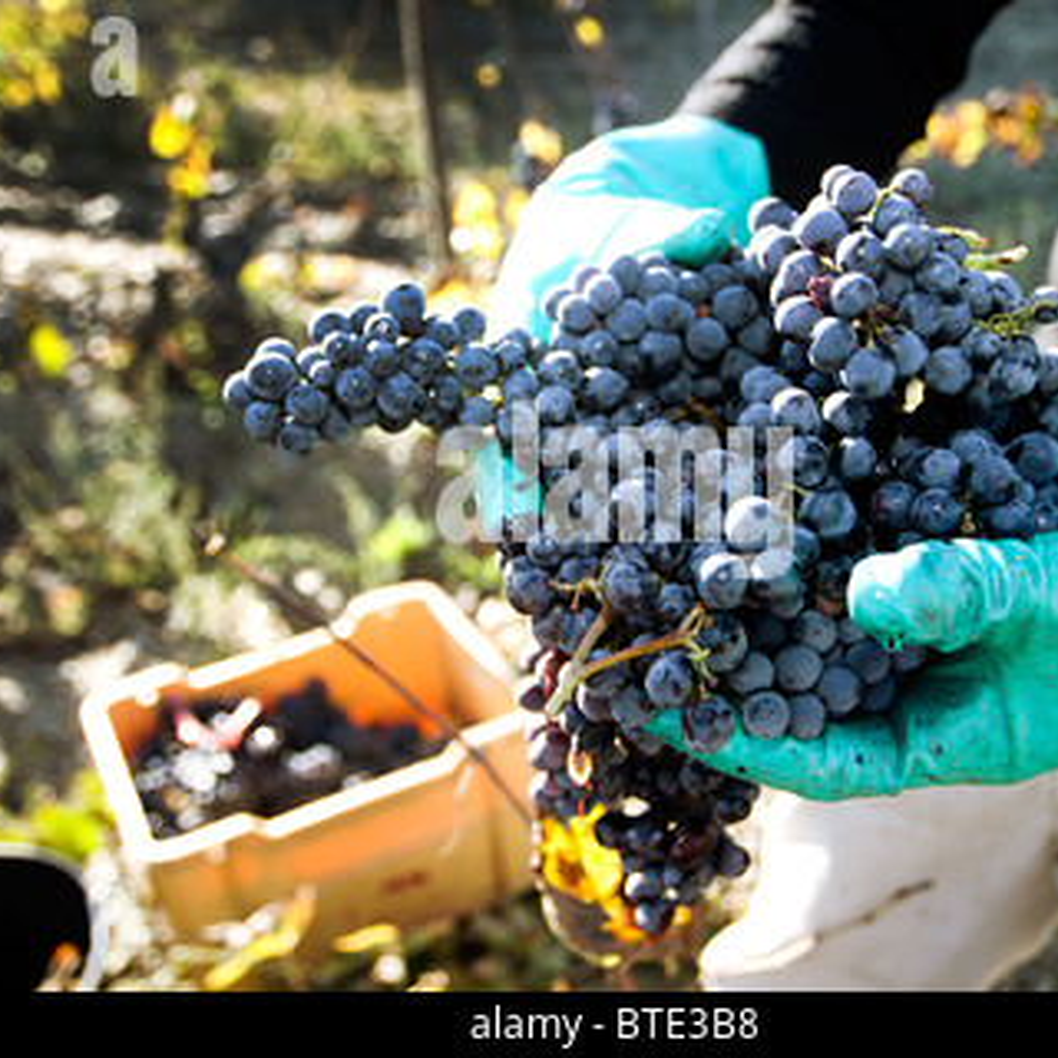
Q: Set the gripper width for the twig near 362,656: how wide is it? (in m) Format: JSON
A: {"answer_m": 0.005}
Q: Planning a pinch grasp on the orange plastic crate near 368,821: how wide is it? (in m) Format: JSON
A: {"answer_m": 0.285}
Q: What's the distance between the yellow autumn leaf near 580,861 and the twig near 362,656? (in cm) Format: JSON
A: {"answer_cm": 15.6}
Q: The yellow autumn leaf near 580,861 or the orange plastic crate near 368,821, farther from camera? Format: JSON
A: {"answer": "orange plastic crate"}
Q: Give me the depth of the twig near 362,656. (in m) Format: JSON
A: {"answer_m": 0.824}
